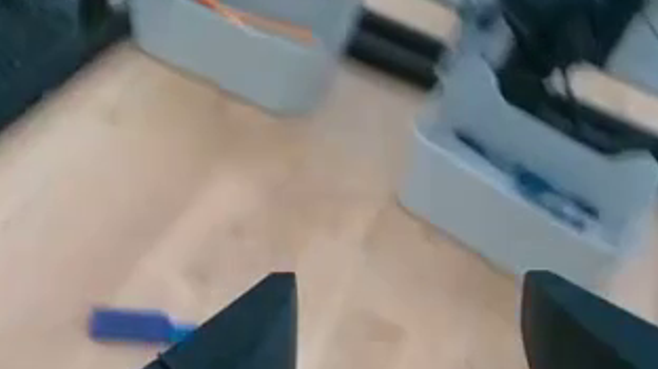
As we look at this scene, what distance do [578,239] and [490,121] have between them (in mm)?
168

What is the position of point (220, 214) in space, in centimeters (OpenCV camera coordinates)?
(-8.4, 2.3, 53.4)

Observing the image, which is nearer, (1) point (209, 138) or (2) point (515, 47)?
(1) point (209, 138)

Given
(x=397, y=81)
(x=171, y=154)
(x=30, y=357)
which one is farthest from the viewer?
(x=397, y=81)

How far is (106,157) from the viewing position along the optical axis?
0.549 meters

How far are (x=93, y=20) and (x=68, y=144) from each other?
19.9cm

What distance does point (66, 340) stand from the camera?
1.434 ft

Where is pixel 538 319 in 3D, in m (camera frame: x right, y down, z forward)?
(0.030, 0.020, 0.098)

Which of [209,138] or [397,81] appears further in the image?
[397,81]

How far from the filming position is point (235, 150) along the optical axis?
0.585 m

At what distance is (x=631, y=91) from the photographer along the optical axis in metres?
0.775

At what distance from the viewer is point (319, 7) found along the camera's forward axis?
0.687m

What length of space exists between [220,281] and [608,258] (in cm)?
28.0

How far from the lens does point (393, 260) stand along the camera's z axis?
0.539 m

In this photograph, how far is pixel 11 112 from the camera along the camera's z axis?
0.545 m

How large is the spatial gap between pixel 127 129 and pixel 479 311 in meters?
0.321

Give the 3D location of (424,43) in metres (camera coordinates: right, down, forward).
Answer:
(0.103, -0.151, 0.729)

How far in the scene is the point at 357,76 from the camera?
2.278 ft

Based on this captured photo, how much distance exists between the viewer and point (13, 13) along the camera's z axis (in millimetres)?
1076

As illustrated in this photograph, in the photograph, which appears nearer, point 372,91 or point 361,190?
point 361,190

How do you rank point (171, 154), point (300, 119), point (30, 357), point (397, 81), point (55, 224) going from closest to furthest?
point (30, 357) → point (55, 224) → point (171, 154) → point (300, 119) → point (397, 81)

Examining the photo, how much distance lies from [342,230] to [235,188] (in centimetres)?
9.3

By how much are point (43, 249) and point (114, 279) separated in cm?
5.5
